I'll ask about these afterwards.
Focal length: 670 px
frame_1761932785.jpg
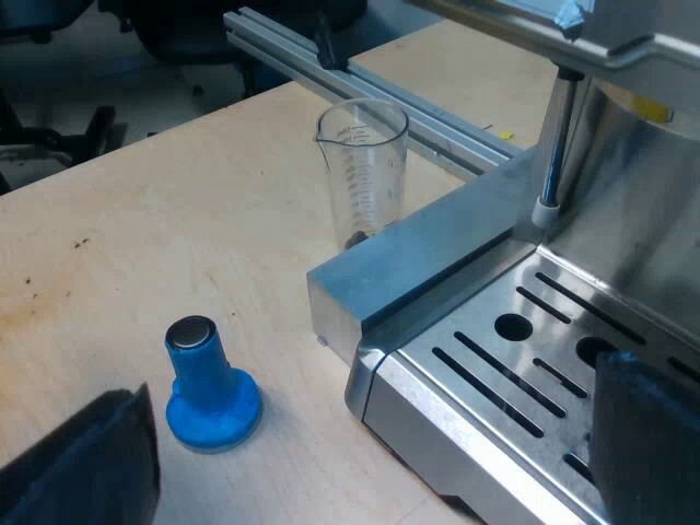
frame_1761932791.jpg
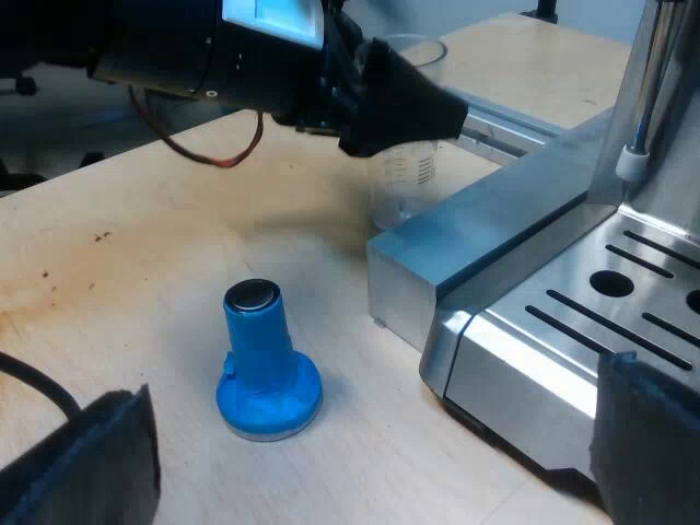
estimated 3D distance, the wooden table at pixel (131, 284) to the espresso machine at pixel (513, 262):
22.8 centimeters.
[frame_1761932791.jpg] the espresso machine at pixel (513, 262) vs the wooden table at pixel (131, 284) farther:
The wooden table.
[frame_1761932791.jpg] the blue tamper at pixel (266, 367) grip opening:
4.2 centimeters.
